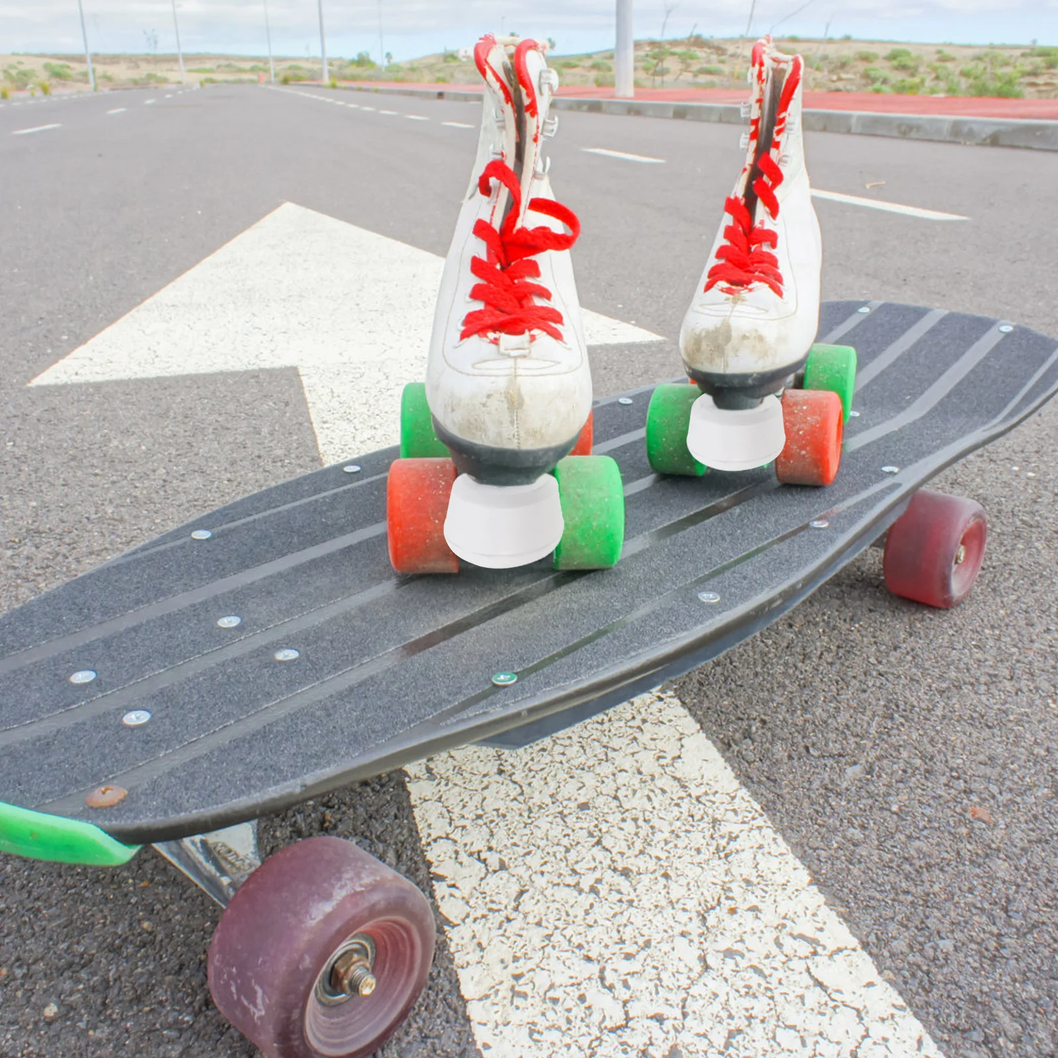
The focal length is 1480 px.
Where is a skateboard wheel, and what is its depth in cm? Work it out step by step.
Location: (935, 549)
Opposite edges: (914, 600), (957, 496)
Apparent size = sqrt((957 - 914)**2 + (600 - 496)**2) = 113 px
Physical size ~ 6.6 cm
Distance from the camera = focal length * physical size / apparent size = 1480 * 6.6 / 113 = 86.4 cm
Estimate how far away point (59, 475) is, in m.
1.078
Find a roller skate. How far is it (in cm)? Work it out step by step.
Location: (505, 365)
Opposite edges: (496, 569), (518, 40)
Apparent size = sqrt((518 - 496)**2 + (569 - 40)**2) = 529 px
Physical size ~ 24.6 cm
Distance from the camera = focal length * physical size / apparent size = 1480 * 24.6 / 529 = 68.8 cm
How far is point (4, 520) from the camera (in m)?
1.000
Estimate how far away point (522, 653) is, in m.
0.686
